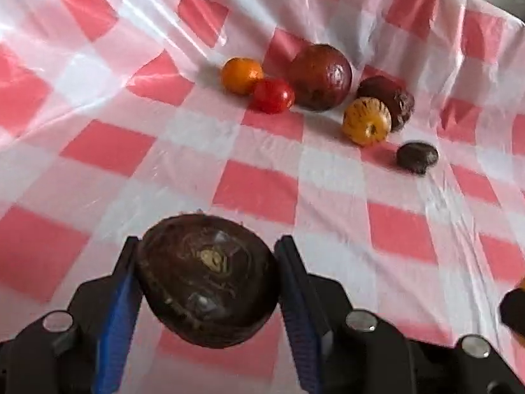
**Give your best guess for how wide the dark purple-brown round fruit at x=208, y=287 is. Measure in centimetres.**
4.2

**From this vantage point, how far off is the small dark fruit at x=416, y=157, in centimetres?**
32.2

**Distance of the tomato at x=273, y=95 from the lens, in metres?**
0.358

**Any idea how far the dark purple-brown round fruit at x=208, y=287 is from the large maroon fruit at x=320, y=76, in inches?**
12.3

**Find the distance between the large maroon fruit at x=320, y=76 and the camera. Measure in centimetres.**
37.0

